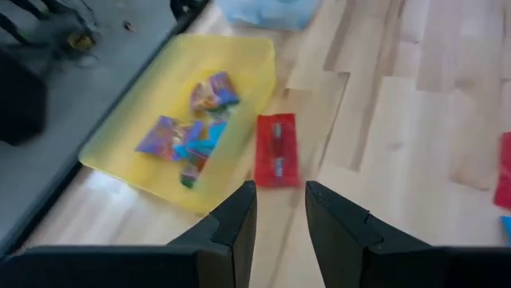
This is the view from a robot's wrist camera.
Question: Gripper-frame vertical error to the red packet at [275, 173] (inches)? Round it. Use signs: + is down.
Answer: 3

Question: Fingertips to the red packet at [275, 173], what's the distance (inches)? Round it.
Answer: 8

